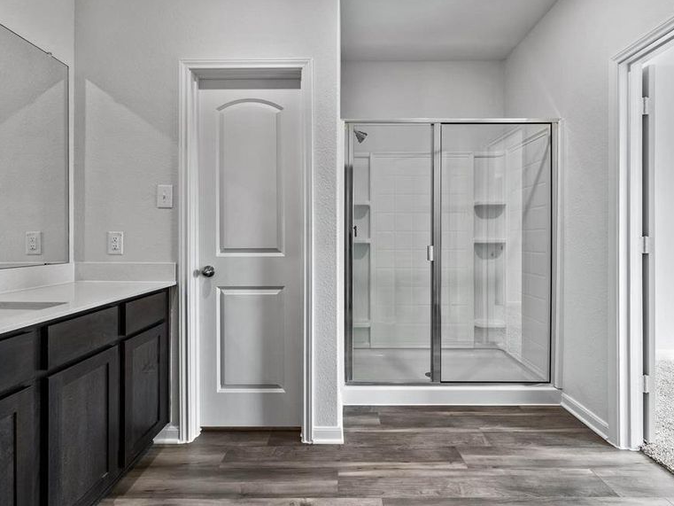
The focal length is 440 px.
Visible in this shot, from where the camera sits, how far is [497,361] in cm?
299

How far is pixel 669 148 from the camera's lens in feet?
12.7

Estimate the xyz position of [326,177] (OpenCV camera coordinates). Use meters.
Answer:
(-0.06, -0.41, 2.39)

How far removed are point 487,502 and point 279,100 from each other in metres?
2.21

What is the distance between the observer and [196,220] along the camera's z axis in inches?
97.0

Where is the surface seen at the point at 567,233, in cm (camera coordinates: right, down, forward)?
(149, -13, 284)

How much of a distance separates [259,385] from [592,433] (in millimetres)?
1893

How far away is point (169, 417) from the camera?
2389 mm

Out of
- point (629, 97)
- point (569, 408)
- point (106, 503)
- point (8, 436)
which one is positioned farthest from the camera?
point (569, 408)

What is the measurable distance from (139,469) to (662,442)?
2636mm

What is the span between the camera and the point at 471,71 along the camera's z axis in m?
3.99

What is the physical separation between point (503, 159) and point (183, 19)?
213 centimetres

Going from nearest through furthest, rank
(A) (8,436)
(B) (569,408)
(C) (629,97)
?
1. (A) (8,436)
2. (C) (629,97)
3. (B) (569,408)

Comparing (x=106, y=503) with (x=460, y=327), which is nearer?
(x=106, y=503)

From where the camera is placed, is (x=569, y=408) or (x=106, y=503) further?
(x=569, y=408)

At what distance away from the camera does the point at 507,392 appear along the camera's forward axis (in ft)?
9.53

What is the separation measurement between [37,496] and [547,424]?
2512 mm

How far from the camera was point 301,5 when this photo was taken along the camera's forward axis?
2357 millimetres

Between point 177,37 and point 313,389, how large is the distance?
2.05 m

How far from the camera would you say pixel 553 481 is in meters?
1.99

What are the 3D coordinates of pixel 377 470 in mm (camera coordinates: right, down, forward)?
(192, 1025, 2081)

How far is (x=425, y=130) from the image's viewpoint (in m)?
2.89
